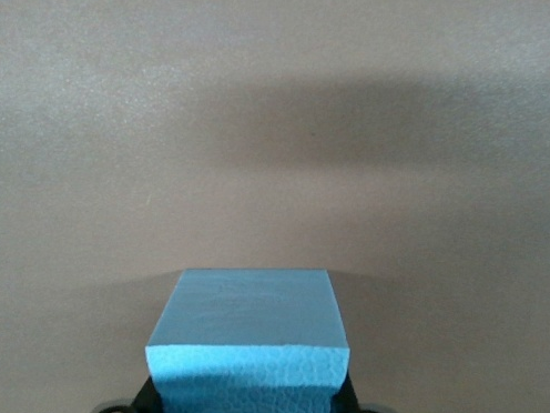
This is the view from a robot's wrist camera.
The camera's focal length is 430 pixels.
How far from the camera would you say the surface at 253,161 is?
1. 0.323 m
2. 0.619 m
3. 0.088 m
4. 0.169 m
4. 0.169 m
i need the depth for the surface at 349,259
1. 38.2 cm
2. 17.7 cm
2. 17.7 cm
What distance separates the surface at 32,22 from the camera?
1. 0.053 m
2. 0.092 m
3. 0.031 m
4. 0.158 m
4. 0.158 m
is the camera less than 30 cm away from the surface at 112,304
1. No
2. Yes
2. Yes
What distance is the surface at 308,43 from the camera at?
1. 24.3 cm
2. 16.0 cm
2. 16.0 cm
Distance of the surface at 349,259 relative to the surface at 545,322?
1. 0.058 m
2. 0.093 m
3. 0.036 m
2. 0.093 m
